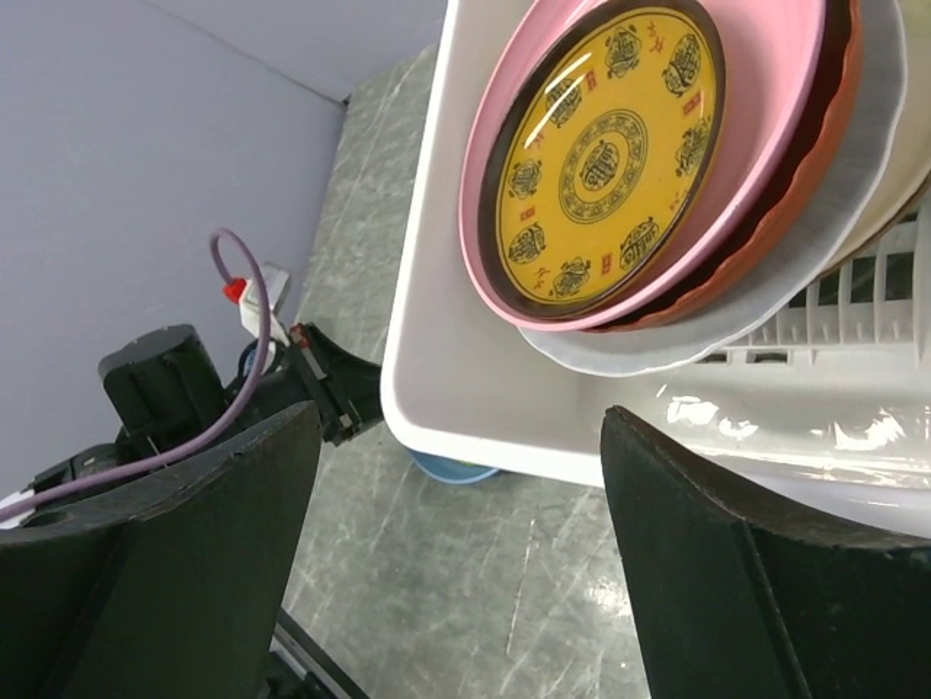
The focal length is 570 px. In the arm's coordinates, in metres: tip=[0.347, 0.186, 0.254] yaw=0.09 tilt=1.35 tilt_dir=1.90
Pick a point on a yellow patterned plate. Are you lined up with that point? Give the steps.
Yellow patterned plate: at (602, 152)
Spot straight below the gripper: (802, 493)
Offset right in the picture: about -0.009 m
Offset up in the picture: about 0.145 m
Picture right, in the arm's axes = (cos(yaw), sin(yaw)) = (cos(0.09), sin(0.09)) = (0.996, 0.090)
Picture up, in the arm's axes = (-sin(yaw), cos(yaw)) = (-0.090, 0.996)
Move = offset right * picture right + offset up * picture up = -0.009 * (0.996, 0.090) + 0.145 * (-0.090, 0.996) = (-0.022, 0.144) m
Goal = tip + move = (0.347, 0.186) + (-0.022, 0.144) = (0.325, 0.330) m
Distance to move = sqrt((-0.022)^2 + 0.144^2) = 0.146 m
Lined up (within 0.02 m)? 0.146 >= 0.02, so no
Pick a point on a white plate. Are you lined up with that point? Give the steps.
White plate: at (648, 350)
Spot straight below the gripper: (802, 493)
Offset right in the picture: about -0.006 m
Offset up in the picture: about 0.049 m
Picture right, in the arm's axes = (cos(yaw), sin(yaw)) = (cos(0.09), sin(0.09)) = (0.996, 0.090)
Picture up, in the arm's axes = (-sin(yaw), cos(yaw)) = (-0.090, 0.996)
Move = offset right * picture right + offset up * picture up = -0.006 * (0.996, 0.090) + 0.049 * (-0.090, 0.996) = (-0.010, 0.048) m
Goal = tip + move = (0.347, 0.186) + (-0.010, 0.048) = (0.337, 0.234) m
Distance to move = sqrt((-0.010)^2 + 0.048^2) = 0.049 m
Lined up (within 0.02 m)? 0.049 >= 0.02, so no
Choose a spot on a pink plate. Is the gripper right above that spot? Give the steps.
Pink plate: at (771, 37)
Spot straight below the gripper: (802, 493)
Offset right in the picture: about 0.074 m, after correcting for the viewing angle (in raw pixels, the point is left of the landing spot)
Offset up in the picture: about 0.131 m
Picture right, in the arm's axes = (cos(yaw), sin(yaw)) = (cos(0.09), sin(0.09)) = (0.996, 0.090)
Picture up, in the arm's axes = (-sin(yaw), cos(yaw)) = (-0.090, 0.996)
Move = offset right * picture right + offset up * picture up = 0.074 * (0.996, 0.090) + 0.131 * (-0.090, 0.996) = (0.062, 0.137) m
Goal = tip + move = (0.347, 0.186) + (0.062, 0.137) = (0.409, 0.323) m
Distance to move = sqrt(0.062^2 + 0.137^2) = 0.150 m
Lined up (within 0.02 m)? 0.150 >= 0.02, so no
